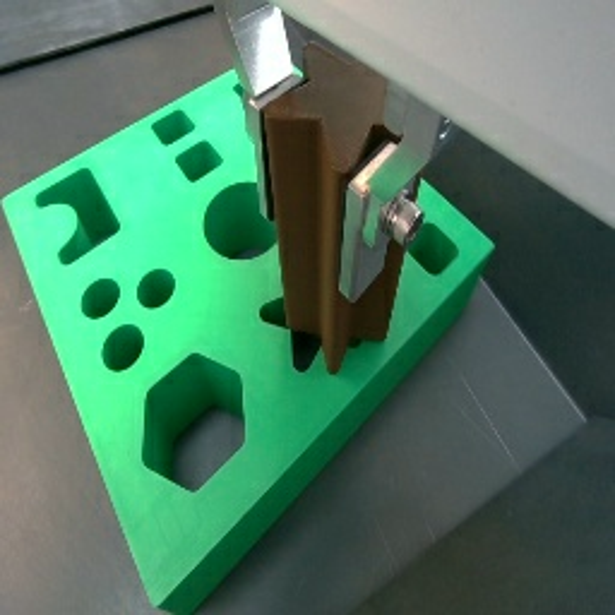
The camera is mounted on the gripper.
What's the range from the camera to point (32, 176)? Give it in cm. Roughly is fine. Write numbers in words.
thirty-three centimetres
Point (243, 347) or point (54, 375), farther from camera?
point (54, 375)
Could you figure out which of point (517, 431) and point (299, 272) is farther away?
point (517, 431)
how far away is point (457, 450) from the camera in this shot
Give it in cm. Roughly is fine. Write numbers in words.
twenty-three centimetres
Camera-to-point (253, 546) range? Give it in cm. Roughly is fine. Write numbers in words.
twenty centimetres
